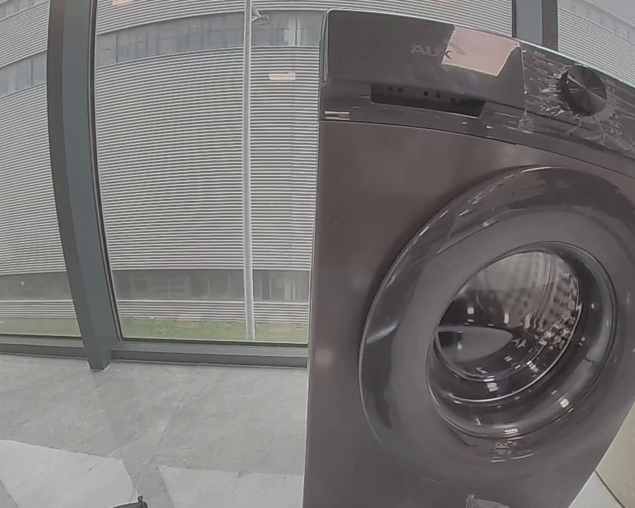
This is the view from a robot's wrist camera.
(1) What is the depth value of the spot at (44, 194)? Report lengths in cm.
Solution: About 105.0 cm
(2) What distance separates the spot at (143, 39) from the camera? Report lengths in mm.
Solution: About 975 mm
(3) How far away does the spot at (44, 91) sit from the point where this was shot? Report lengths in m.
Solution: About 0.967 m
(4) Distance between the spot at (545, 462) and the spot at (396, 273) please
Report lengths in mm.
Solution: About 466 mm
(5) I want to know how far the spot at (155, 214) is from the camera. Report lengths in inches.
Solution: About 43.7 in
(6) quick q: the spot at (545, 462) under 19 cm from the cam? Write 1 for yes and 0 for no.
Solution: 0
